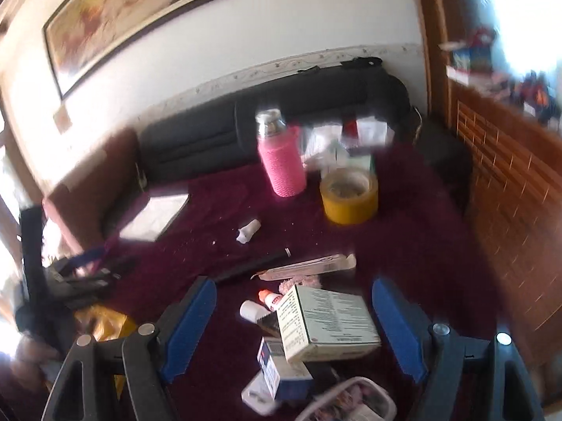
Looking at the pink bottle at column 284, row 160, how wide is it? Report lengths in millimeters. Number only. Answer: 79
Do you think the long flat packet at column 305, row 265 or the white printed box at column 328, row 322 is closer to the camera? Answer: white printed box
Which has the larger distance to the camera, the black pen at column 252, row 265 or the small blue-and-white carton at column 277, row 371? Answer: black pen
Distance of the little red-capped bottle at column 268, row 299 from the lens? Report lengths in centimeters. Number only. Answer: 31.4
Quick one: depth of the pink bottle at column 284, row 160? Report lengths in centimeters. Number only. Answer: 45.5
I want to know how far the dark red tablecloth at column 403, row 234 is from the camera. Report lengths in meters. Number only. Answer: 0.359
